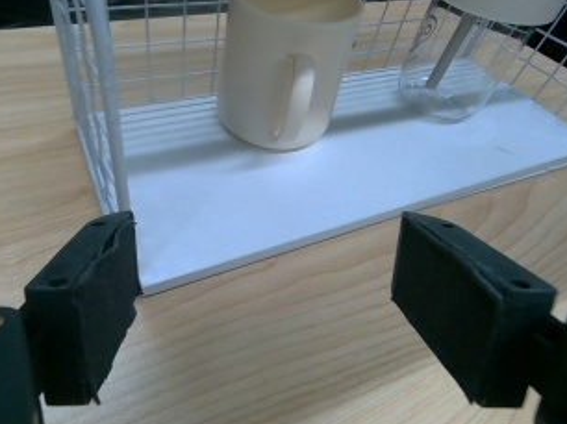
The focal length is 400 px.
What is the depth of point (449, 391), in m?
0.202
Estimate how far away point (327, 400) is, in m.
0.192
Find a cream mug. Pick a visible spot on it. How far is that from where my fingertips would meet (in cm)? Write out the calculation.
Where the fingertips would meet: pixel (260, 241), depth ≈ 11.4 cm
Cream mug: pixel (289, 28), depth ≈ 21.7 cm
Ahead = object depth - fingertip depth = 21.7 - 11.4 = 10.3 cm
Right of the fingertips ≈ 2.5 cm
Down from the fingertips ≈ -10.9 cm
Distance = √(ahead² + right² + down²) = √(10.3² + 2.5² + (-10.9)²) = 15.2 cm
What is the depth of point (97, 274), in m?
0.073
